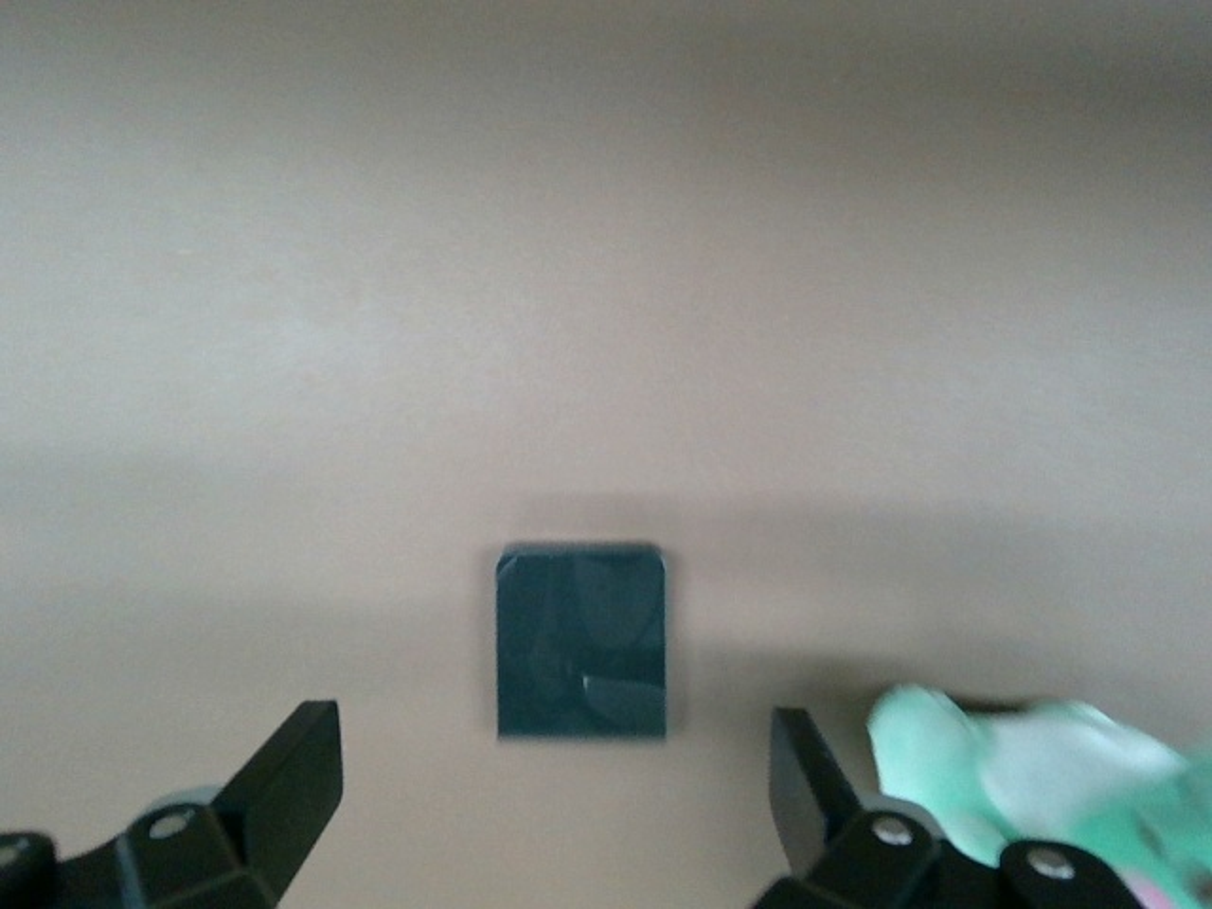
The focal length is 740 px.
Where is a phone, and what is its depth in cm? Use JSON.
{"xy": [582, 641], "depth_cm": 32.3}
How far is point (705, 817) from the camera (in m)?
0.33
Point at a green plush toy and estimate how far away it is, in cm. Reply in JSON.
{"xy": [1023, 769], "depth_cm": 24.6}
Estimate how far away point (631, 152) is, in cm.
32.1
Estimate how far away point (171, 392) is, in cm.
32.7
